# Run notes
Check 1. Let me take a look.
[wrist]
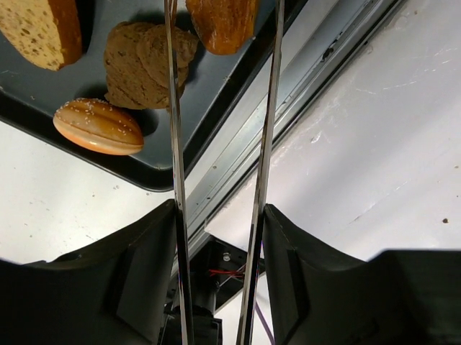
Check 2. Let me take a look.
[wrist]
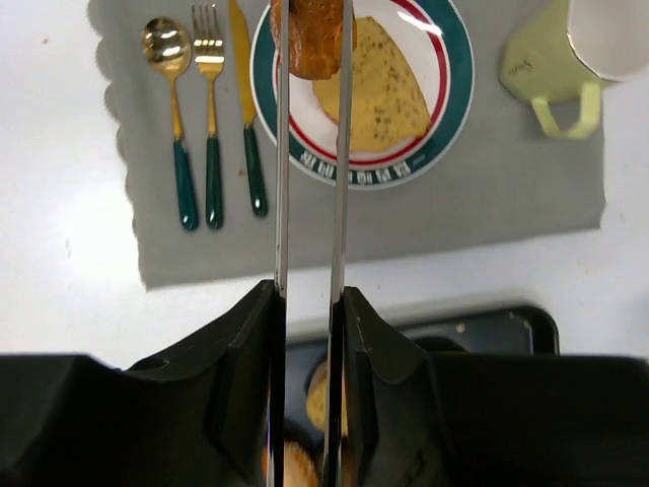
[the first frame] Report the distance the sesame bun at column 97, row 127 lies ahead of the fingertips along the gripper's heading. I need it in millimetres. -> ~111 mm
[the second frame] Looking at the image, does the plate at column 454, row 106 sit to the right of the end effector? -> yep
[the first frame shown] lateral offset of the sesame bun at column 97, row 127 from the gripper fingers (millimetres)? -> 114 mm to the left
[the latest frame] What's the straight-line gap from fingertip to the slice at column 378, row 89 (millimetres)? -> ~252 mm
